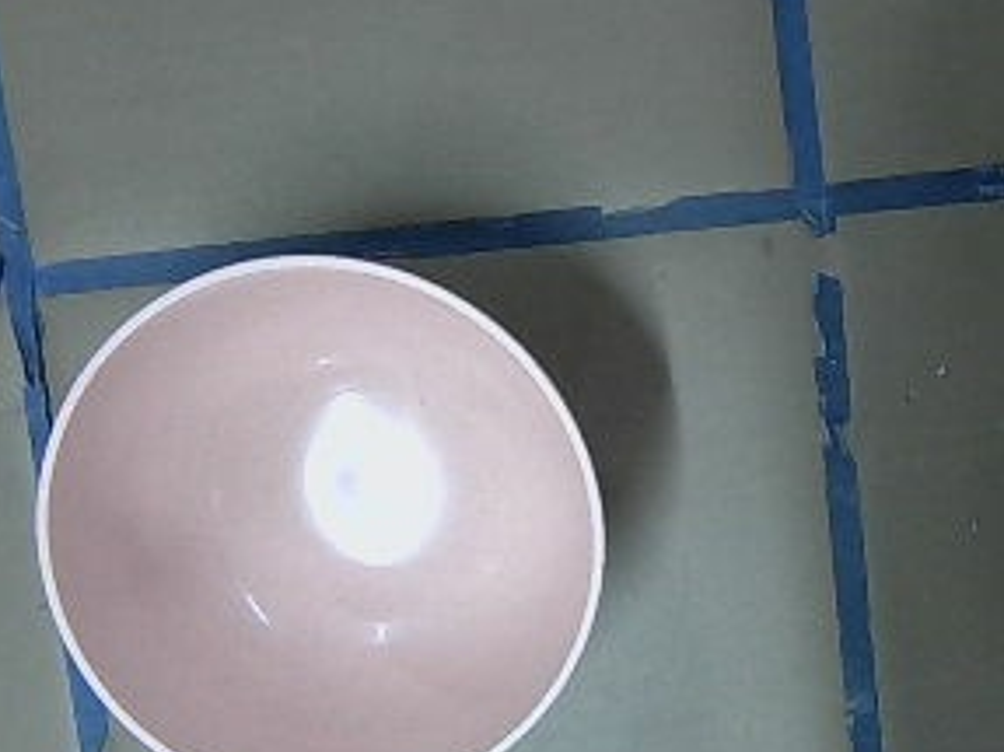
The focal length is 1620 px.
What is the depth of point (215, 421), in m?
0.472
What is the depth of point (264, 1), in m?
0.472
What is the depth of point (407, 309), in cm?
44.3
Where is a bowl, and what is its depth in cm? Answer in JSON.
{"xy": [323, 529], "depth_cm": 48.8}
